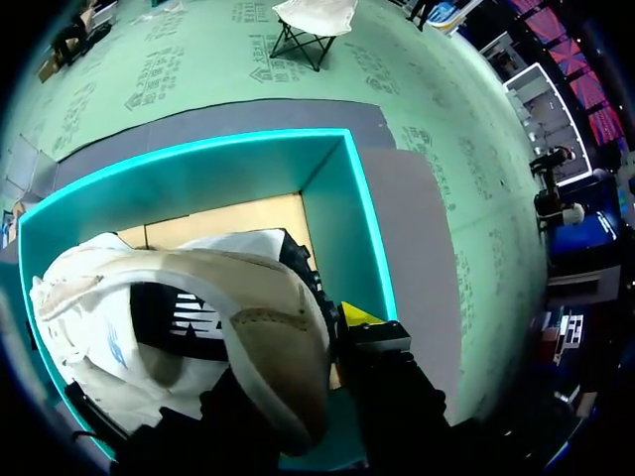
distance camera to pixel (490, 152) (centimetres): 215
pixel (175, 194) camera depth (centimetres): 15
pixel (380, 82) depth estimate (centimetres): 155
